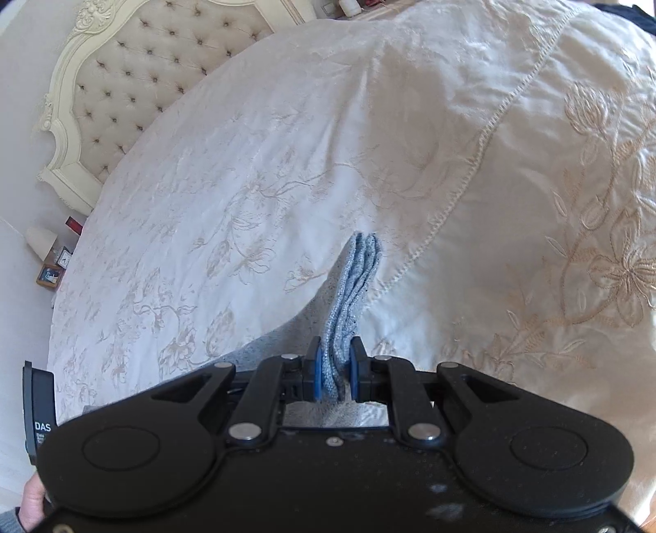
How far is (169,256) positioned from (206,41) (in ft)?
4.956

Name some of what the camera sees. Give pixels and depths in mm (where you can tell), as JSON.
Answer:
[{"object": "cream satin bedspread", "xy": [287, 172], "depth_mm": 452}, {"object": "small lamp shade", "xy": [41, 242]}]

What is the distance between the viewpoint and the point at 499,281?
22.3 centimetres

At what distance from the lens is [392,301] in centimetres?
26.0

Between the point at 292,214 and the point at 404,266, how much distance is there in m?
0.182

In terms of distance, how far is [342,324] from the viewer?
0.139 meters

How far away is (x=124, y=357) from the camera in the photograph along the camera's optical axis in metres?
0.439

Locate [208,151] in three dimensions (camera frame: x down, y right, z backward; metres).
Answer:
(-0.336, -0.341, -0.717)

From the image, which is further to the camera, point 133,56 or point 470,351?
point 133,56

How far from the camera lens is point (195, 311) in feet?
1.314

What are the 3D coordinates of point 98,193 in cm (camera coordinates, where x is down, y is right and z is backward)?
(-54.1, -155.0, -148.7)

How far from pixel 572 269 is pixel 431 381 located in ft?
0.569

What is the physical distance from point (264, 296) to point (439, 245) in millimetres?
203

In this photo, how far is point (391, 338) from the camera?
0.246 m

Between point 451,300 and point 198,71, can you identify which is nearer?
point 451,300

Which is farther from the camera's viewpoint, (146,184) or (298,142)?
(146,184)

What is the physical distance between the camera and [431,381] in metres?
0.086

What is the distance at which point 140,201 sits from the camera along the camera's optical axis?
836 mm
